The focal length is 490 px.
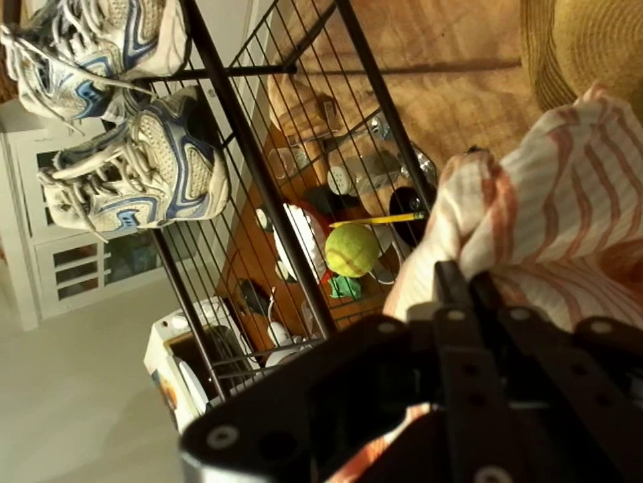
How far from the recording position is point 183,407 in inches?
45.21

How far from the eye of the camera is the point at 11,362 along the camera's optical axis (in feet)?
7.46

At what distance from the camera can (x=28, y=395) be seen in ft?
7.17

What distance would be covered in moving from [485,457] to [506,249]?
96mm

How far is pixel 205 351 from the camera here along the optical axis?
0.65 m

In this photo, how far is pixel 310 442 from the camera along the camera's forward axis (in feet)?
0.30

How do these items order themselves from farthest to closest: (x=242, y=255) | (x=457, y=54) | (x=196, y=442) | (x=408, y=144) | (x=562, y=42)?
(x=242, y=255) → (x=457, y=54) → (x=408, y=144) → (x=562, y=42) → (x=196, y=442)

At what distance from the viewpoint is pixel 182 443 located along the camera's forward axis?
0.09 metres

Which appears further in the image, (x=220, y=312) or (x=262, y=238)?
(x=220, y=312)

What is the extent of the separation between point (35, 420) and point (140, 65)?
2169 mm

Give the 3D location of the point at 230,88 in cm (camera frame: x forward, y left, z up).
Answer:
(40.4, 7.3, 12.3)

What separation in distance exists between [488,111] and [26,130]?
5.666ft

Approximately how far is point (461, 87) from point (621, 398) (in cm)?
53.3

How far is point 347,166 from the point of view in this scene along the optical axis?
711 millimetres

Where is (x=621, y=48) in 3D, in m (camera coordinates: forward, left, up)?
(0.336, -0.215, 0.139)

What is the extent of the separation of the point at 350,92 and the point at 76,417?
6.701 feet

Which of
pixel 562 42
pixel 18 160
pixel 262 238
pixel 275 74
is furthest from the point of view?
pixel 18 160

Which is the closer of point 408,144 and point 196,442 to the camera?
point 196,442

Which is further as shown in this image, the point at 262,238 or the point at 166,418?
the point at 166,418

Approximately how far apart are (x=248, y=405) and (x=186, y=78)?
387 mm

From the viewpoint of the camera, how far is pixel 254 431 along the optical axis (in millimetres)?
88

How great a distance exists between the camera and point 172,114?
1.237ft

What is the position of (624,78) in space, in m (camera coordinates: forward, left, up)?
(0.346, -0.224, 0.121)
